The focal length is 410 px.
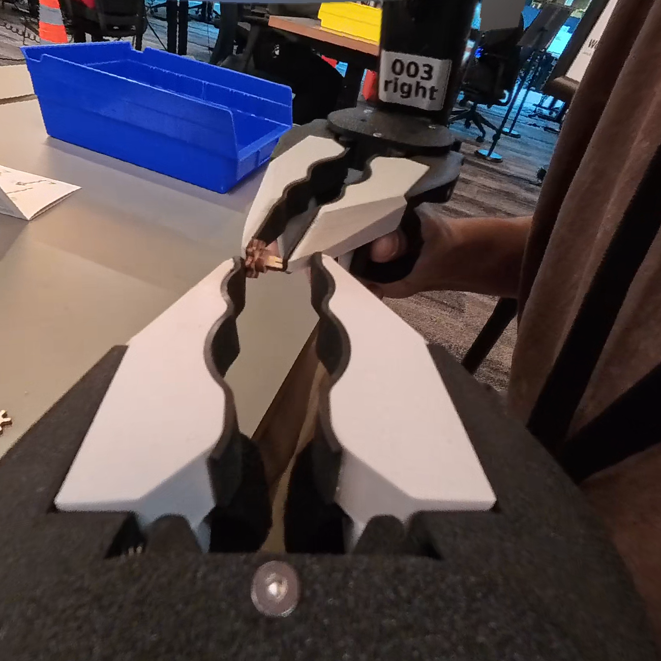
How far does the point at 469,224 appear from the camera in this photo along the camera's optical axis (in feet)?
1.063

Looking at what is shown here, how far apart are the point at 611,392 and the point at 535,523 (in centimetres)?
13.0

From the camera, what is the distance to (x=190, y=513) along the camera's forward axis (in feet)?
0.225

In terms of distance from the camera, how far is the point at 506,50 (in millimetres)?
3533

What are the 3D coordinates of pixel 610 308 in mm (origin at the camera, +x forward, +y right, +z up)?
(179, 110, 10)

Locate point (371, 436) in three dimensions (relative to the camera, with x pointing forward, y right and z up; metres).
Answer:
(0.076, 0.007, -0.019)

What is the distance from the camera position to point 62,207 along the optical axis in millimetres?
381

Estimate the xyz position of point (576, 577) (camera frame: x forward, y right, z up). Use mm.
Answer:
(61, 32, -33)

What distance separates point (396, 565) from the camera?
0.055 meters

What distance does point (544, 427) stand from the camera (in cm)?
20.9

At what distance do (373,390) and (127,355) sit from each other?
0.178 feet

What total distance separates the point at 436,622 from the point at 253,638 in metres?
0.021

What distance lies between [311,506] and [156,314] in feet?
0.600

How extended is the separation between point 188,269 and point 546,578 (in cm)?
35.2

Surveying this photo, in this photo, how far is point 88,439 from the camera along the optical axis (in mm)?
69

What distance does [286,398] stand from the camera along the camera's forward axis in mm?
293

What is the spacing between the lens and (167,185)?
47.6cm
